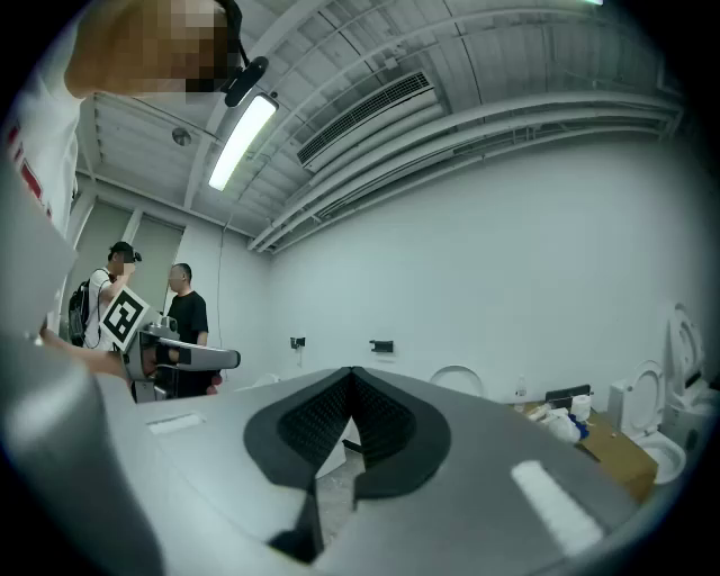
Input: What's the distance to the spot at 474,381 from the camera position?
Options: 0.72 meters | 1.38 meters
Output: 0.72 meters
Input: Is the spot at 370,320 more in the foreground than the spot at 284,280?
Options: Yes | No
Output: Yes
Input: Is it the spot at 378,217 or the spot at 286,206 that's closer to the camera?
Options: the spot at 378,217 | the spot at 286,206
Output: the spot at 378,217
Input: Work out how far the spot at 479,203 is from the camera's viewpoint.
Options: 0.76 meters | 1.11 meters | 0.52 meters
Output: 1.11 meters
Input: camera to the spot at 497,307 distance pls
Options: 0.44 meters | 0.92 meters | 1.92 meters | 0.21 meters
Output: 0.92 meters
Input: How long would a straight line from the spot at 479,203 to the spot at 284,280 be?
Options: 2.70 meters | 0.87 meters | 1.53 meters
Output: 2.70 meters
